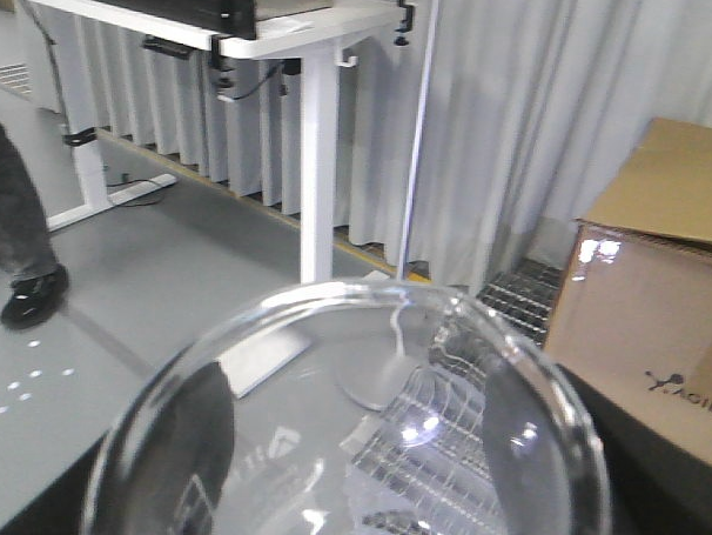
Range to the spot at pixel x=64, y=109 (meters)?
1.902 meters
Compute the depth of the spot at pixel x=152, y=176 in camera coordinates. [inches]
95.1 inches
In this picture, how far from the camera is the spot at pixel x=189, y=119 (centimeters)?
231.5 centimeters
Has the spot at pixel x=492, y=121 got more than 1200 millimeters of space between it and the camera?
yes
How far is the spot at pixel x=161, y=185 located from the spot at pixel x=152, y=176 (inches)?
5.3 inches
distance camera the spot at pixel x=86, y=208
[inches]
83.3 inches
